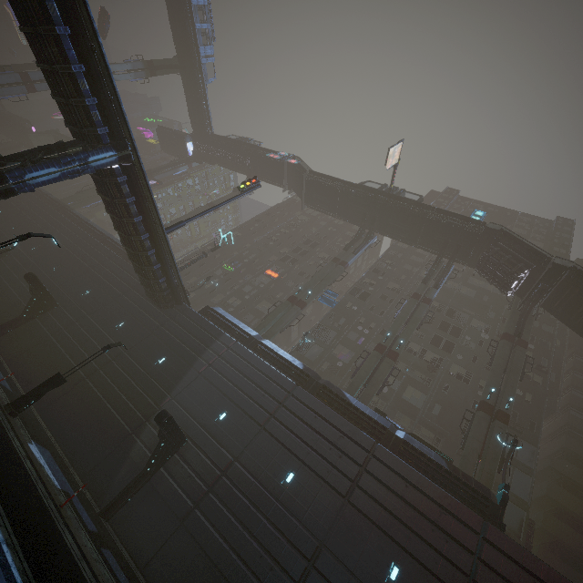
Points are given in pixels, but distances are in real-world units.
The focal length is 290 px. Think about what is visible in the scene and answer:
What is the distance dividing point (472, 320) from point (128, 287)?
41.6 meters

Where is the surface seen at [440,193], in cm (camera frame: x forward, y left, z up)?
(6372, -3256, 2141)

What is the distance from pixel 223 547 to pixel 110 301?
21218mm

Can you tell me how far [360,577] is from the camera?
13367 mm

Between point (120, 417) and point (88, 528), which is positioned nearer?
point (88, 528)

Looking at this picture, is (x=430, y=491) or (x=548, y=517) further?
(x=548, y=517)

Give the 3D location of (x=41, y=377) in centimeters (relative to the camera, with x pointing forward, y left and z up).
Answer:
(2069, 1775, -611)

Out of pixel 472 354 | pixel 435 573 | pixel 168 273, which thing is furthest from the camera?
pixel 472 354

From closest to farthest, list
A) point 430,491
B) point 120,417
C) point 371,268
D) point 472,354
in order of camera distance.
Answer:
1. point 430,491
2. point 120,417
3. point 472,354
4. point 371,268

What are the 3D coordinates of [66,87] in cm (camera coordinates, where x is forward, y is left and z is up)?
(1427, 1099, 996)

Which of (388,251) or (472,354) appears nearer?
(472,354)

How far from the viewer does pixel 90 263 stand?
2980 cm

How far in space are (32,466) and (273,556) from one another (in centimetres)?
1128

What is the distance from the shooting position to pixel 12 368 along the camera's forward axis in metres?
21.2

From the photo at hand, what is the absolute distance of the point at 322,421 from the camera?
60.1 ft

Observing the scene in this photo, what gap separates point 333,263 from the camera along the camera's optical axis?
36938mm

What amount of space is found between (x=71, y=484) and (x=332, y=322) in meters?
27.8

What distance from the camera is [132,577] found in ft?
40.3

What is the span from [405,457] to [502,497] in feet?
18.9

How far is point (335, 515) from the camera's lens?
592 inches

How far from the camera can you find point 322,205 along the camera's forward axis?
1709 inches

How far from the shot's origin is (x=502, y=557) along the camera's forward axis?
45.0 ft

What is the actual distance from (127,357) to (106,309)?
256 inches
